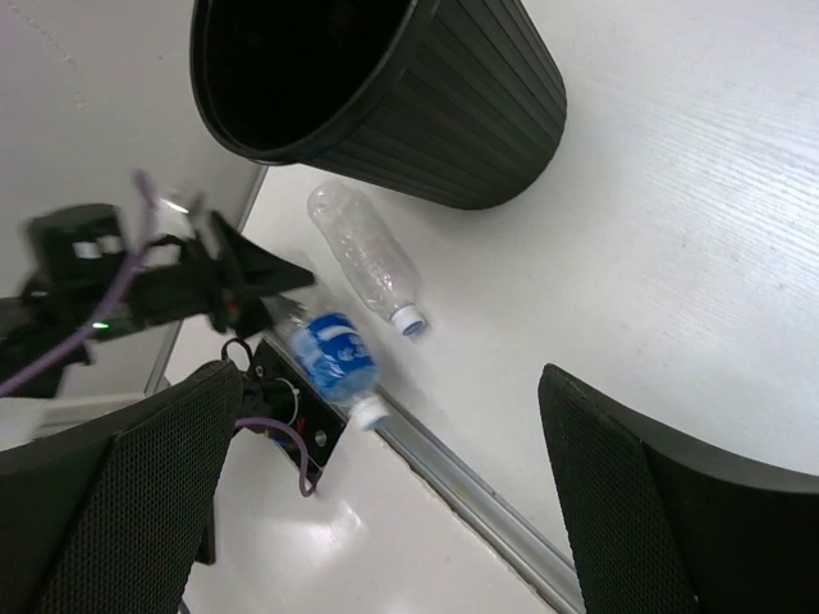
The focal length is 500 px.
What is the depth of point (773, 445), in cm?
37.6
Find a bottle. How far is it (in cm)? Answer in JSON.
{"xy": [379, 271], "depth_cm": 55.7}
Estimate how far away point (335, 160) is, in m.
0.332
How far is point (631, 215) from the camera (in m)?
0.446
